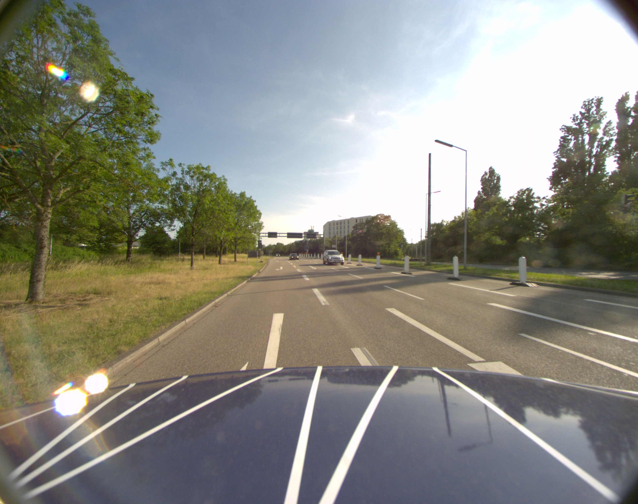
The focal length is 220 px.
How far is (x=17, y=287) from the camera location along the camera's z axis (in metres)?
8.21

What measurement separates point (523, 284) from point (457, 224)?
44.7m

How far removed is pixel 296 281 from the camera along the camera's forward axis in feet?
42.3

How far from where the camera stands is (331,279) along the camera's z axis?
14125 mm

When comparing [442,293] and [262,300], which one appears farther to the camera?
[442,293]

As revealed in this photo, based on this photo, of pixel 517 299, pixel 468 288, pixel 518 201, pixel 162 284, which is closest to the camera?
pixel 517 299

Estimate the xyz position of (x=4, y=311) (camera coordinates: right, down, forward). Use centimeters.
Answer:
(-901, 163, 639)

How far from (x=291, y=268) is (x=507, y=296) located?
57.5ft

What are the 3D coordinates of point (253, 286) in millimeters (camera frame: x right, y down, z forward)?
(-3391, 1624, 11374)

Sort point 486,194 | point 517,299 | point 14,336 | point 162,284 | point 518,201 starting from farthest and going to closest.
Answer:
point 486,194 → point 518,201 → point 162,284 → point 517,299 → point 14,336

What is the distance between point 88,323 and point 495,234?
49.8 meters

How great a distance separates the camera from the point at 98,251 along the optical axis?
106 feet

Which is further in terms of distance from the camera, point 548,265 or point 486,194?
point 486,194

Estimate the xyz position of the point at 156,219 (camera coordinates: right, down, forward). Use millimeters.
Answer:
(-17518, -3746, 23944)

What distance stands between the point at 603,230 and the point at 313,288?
99.9 ft

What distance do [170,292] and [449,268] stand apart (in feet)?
67.2

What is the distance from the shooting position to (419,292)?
906 cm

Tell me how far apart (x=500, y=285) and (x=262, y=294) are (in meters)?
11.1

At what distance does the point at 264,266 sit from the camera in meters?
25.7

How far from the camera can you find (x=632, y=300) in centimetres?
691

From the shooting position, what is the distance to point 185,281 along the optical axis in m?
12.9

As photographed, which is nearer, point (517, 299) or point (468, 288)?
point (517, 299)

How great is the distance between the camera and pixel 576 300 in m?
7.45
